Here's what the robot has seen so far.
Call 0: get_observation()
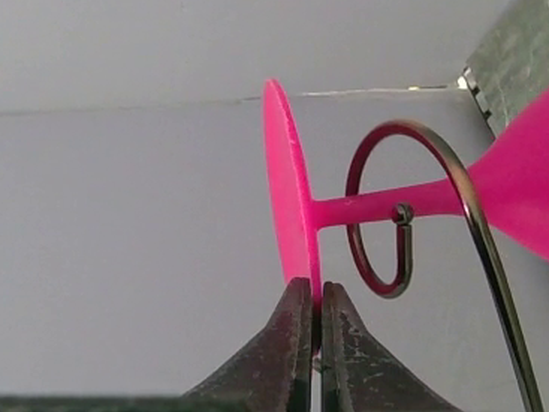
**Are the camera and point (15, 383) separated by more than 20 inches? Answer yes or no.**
no

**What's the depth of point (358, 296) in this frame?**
18 inches

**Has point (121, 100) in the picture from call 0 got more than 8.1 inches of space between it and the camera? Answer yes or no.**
yes

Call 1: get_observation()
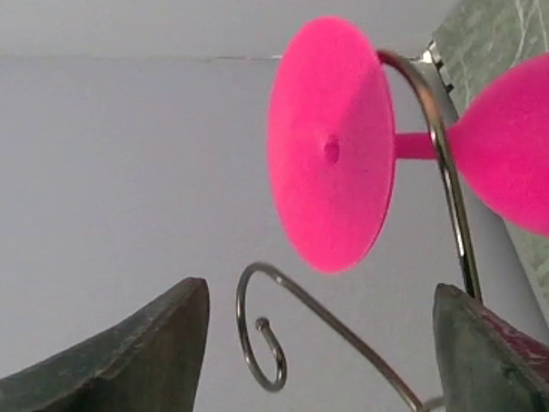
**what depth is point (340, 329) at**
18 inches

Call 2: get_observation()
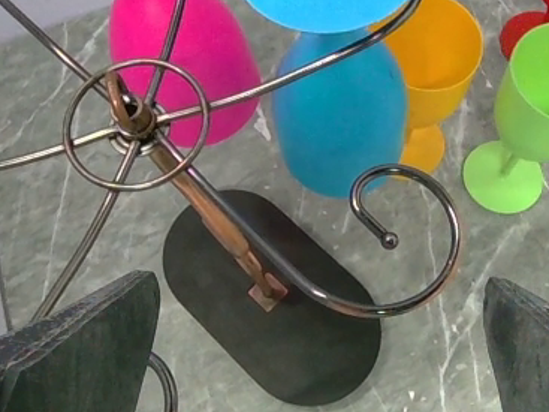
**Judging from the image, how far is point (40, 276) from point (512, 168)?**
18 inches

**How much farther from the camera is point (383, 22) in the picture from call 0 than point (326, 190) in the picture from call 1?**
13 inches

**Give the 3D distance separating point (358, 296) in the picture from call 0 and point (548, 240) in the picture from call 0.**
12 inches

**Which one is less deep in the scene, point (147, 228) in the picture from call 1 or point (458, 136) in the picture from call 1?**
point (458, 136) in the picture from call 1

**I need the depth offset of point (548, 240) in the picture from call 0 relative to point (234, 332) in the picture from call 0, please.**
-10 inches

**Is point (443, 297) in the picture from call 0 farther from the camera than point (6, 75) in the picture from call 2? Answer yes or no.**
no

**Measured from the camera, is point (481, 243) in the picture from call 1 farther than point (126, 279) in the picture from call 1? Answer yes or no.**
yes

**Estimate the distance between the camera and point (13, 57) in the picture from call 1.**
19 inches

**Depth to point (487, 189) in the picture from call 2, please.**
21 inches

